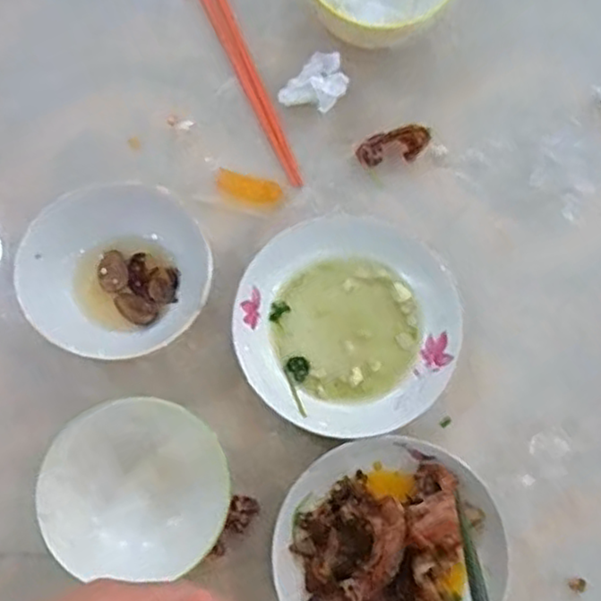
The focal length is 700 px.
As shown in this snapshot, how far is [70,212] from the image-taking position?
515 mm

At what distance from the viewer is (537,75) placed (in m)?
0.632

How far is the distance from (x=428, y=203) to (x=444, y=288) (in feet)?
0.280

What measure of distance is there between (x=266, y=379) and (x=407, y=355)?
0.365 feet

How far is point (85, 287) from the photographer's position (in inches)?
20.81

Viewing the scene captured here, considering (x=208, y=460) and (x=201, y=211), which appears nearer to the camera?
(x=208, y=460)

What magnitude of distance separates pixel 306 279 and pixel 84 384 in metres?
0.189

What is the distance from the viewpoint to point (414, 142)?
0.584 meters

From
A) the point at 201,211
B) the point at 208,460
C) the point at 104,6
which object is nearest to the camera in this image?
the point at 208,460

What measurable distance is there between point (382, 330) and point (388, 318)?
0.037 ft

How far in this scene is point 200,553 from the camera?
1.493ft

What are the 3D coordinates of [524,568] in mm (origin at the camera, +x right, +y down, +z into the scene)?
(168, 201, 515)

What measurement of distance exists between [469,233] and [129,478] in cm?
33.2

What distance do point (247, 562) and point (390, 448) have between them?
0.135 m

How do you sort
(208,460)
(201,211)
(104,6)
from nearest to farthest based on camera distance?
(208,460) → (201,211) → (104,6)

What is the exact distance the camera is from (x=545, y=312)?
1.862ft

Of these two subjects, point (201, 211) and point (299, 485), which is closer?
point (299, 485)

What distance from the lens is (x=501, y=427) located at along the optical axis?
53.6cm

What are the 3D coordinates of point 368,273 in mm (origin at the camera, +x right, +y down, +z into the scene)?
(54, -21, 558)

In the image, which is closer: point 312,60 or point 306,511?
point 306,511

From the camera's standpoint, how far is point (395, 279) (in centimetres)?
55.5

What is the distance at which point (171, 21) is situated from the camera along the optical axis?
0.631 meters

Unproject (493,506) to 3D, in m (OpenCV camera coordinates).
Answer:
(0.141, 0.150, 0.504)
